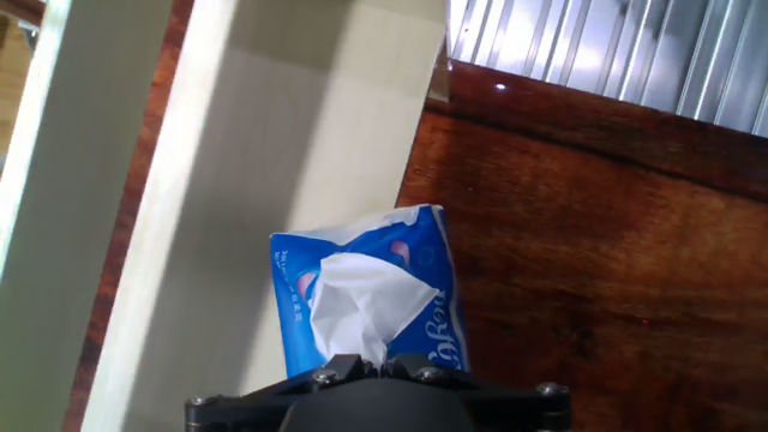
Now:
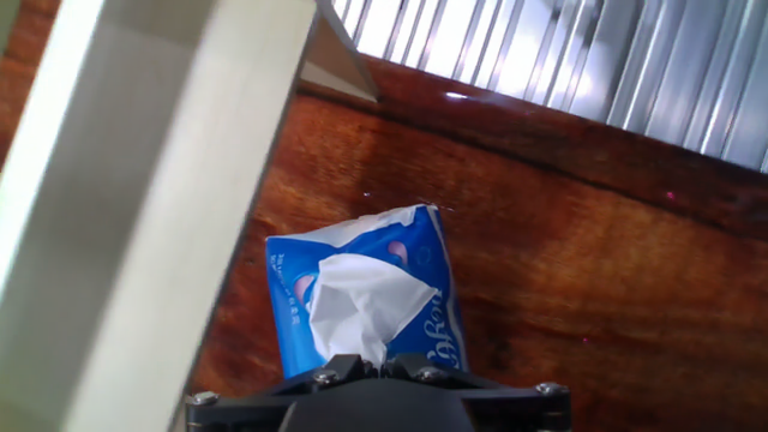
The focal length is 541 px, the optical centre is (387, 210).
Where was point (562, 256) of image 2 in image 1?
[640, 245]
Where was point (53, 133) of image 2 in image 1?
[191, 162]
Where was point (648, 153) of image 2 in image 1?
[720, 141]
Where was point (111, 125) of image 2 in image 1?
[248, 152]
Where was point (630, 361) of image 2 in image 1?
[710, 343]
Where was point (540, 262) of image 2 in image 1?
[619, 252]
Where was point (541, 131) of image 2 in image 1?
[615, 123]
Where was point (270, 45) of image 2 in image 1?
[402, 67]
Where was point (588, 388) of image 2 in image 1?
[671, 370]
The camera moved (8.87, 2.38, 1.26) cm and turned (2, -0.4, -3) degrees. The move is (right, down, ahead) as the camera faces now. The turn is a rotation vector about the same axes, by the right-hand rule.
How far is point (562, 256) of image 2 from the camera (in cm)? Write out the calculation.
Match in image 1: (640, 245)
Lens distortion: small
With the camera's turn undone = (640, 245) rotated by (-2, 0.4, 3) degrees = (643, 278)
Parallax in x = 643 − 562 = 81 px
Pixels from centre = 643 − 387 = 256 px
Depth = (focal length × move right − pixels from centre × move ahead) ÷ parallax = (541 × 8.87 − 256 × 1.26) ÷ 81 = (4798.67 − 322.56) ÷ 81 = 4476.11 ÷ 81 = 55.3 cm
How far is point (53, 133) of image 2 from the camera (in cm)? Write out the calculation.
Match in image 1: (191, 162)
Lens distortion: small
With the camera's turn undone = (191, 162) rotated by (-2, 0.4, 3) degrees = (198, 171)
Parallax in x = 198 − 53 = 145 px
Pixels from centre = 198 − 387 = -189 px
Depth = (focal length × move right − pixels from centre × move ahead) ÷ parallax = (541 × 8.87 − (-189) × 1.26) ÷ 145 = (4798.67 − (-238.14)) ÷ 145 = 5036.81 ÷ 145 = 34.7 cm
